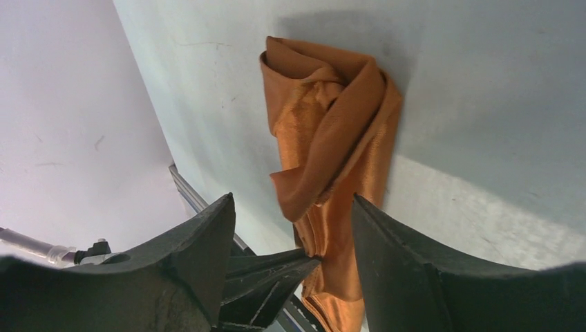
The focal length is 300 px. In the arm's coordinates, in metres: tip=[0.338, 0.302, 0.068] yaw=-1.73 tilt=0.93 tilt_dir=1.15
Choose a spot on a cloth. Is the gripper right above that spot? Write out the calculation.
Cloth: at (332, 96)
Going straight down, the gripper lands at: (308, 191)
Offset right in the picture ~ -0.012 m (measured in the arm's xy plane; from this camera angle, the point appears right of the landing spot)
Offset up in the picture ~ 0.042 m
Picture right, in the arm's axes = (cos(yaw), sin(yaw)) = (cos(-1.73), sin(-1.73)) = (-0.159, -0.987)
Picture up, in the arm's axes = (-sin(yaw), cos(yaw)) = (0.987, -0.159)
Move = offset right * picture right + offset up * picture up = -0.012 * (-0.159, -0.987) + 0.042 * (0.987, -0.159) = (0.043, 0.005) m
Goal = tip + move = (0.338, 0.302) + (0.043, 0.005) = (0.381, 0.307) m
Length of the move = sqrt(0.043**2 + 0.005**2) = 0.043 m
Lined up (within 0.02 m)? 0.043 >= 0.02, so no
